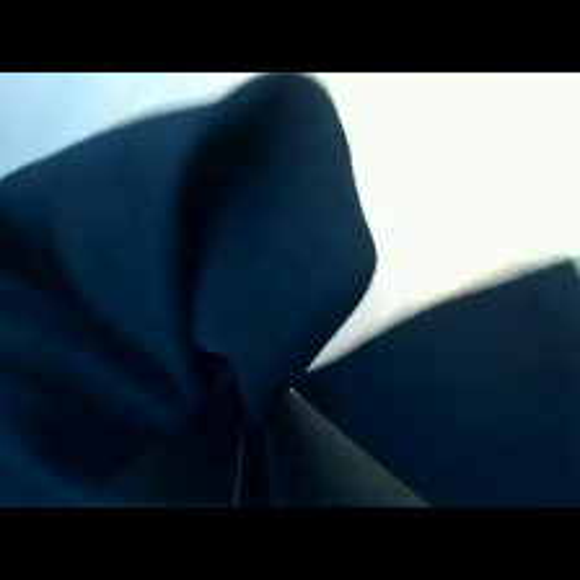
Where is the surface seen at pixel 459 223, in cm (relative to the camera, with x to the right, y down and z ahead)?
(10.4, -4.9, 29.8)

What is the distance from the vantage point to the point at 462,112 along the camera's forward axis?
300 millimetres

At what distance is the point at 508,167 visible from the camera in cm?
28.7

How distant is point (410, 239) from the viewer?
31.1 cm

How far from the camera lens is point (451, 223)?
0.301 meters

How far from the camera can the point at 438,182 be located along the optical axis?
305 millimetres

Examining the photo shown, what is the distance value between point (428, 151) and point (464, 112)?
0.080ft

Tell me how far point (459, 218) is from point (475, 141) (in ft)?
0.127

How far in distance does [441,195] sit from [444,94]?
0.052m

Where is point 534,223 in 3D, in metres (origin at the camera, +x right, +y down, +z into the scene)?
(0.133, -0.046, 0.280)

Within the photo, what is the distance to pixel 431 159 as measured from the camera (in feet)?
1.010

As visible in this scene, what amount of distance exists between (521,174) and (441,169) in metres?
0.038

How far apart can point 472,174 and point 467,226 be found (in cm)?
2.6

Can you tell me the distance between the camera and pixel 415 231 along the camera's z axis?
1.017 feet

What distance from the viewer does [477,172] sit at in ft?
0.968

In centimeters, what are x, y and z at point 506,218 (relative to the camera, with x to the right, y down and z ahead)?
(12.3, -5.0, 28.7)

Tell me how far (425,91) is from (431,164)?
3.9cm

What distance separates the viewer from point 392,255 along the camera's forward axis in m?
0.315
